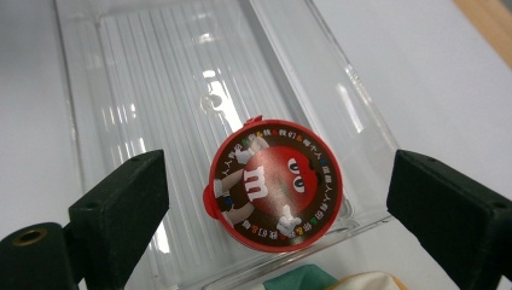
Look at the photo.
Q: narrower than 8.3 centimeters, the red-lidded candy tub? Yes or no?
A: yes
Q: Depth estimate for the red-lidded candy tub, please.
A: 12.0 centimeters
